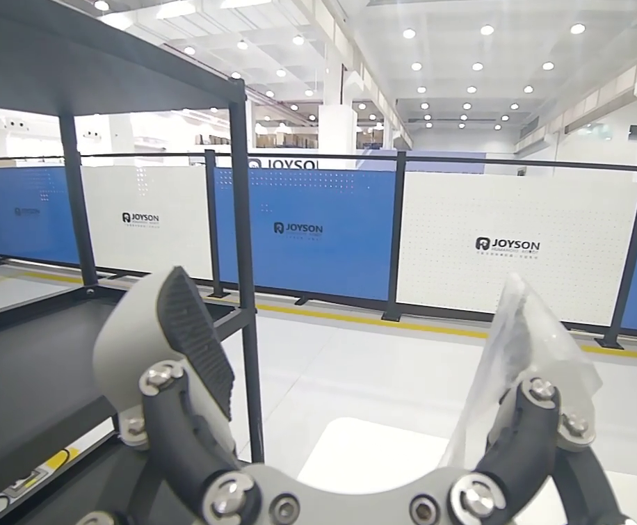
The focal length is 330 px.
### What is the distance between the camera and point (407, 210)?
approx. 7.3 feet

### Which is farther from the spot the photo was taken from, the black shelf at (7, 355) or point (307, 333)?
point (307, 333)

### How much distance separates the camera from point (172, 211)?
approx. 9.3 feet

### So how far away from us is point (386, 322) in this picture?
approx. 7.8 feet

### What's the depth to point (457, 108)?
approx. 17.7 feet

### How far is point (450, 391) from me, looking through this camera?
approx. 5.0 feet

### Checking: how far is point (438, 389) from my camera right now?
approx. 5.1 feet

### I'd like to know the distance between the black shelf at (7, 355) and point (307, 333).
approx. 6.1 feet

